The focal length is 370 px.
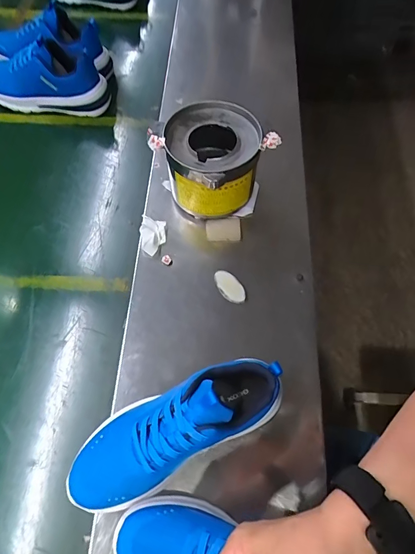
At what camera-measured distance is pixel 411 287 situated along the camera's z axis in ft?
4.406

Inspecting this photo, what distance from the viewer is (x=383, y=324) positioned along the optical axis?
126.9 cm

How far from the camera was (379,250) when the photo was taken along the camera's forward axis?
146.0cm

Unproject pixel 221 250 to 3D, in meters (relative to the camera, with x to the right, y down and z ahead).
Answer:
(0.023, -0.042, 0.581)

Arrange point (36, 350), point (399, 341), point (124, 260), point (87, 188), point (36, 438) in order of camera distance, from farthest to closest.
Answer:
point (399, 341), point (87, 188), point (124, 260), point (36, 350), point (36, 438)

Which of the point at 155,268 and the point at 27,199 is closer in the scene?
the point at 155,268

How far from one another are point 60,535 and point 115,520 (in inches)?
3.16

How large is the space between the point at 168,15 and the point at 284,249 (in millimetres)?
620

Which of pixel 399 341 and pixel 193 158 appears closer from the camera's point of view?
pixel 193 158

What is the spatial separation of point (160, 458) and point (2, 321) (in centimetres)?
33.5

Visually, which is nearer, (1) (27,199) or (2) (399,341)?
(1) (27,199)

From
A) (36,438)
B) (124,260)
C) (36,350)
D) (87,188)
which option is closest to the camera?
(36,438)

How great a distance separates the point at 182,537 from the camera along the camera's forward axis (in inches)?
14.67

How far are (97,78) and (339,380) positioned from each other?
1066 millimetres

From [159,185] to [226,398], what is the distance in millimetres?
369

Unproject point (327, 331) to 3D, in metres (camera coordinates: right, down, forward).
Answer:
(0.409, 0.188, 1.263)

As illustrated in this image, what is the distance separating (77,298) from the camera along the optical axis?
1.892 feet

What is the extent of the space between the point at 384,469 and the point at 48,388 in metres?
0.422

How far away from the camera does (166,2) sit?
828mm

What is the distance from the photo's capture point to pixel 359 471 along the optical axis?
0.281 meters

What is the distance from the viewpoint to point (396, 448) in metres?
0.285

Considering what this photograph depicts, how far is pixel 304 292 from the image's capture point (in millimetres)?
555

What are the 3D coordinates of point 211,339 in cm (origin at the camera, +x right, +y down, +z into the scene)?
(0.6, 8.9, 52.5)
